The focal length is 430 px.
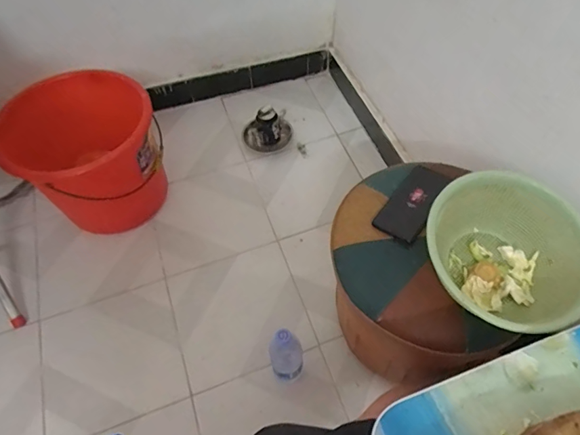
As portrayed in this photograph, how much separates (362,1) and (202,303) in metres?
0.986

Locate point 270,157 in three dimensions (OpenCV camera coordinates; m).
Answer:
(-0.060, -0.182, 1.303)

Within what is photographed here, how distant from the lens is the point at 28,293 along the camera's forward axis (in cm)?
102.7

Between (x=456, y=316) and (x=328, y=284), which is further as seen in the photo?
(x=328, y=284)

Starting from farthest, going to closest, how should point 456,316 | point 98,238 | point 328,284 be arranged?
point 98,238
point 328,284
point 456,316

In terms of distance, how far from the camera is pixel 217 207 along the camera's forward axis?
1205mm

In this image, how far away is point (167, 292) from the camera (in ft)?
3.540

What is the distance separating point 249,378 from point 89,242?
0.581m

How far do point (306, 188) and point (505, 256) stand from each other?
675mm

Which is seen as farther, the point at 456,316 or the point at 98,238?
the point at 98,238

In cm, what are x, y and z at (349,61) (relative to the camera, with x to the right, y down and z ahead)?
(18.8, -48.8, 133.1)

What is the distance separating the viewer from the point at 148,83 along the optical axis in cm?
142.0

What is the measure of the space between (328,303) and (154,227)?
0.509m

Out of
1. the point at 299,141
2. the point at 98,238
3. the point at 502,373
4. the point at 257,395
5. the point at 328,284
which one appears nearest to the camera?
the point at 502,373

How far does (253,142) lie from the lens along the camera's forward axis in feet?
4.336

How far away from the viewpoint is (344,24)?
1.326 meters

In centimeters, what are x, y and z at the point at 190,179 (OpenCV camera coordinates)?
(-29.8, -11.5, 130.3)

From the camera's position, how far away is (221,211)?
1200mm

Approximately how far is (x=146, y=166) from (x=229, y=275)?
1.092ft

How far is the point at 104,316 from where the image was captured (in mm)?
1048

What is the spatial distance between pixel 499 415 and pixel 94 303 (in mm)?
924

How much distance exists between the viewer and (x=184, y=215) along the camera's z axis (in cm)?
119.2

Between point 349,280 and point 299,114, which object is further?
point 299,114
